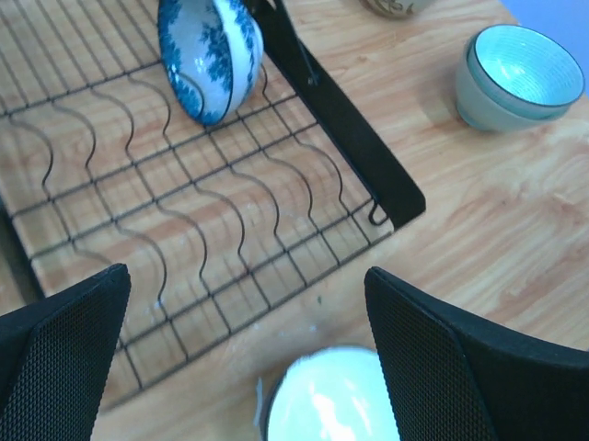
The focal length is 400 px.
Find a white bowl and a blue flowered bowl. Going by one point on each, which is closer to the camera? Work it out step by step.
White bowl: pixel (525, 71), depth ≈ 41.6 cm
Blue flowered bowl: pixel (212, 48), depth ≈ 37.0 cm
Comparison: 37.0 < 41.6
Answer: blue flowered bowl
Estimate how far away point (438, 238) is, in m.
0.381
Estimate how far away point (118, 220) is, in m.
0.330
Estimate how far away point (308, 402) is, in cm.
24.8
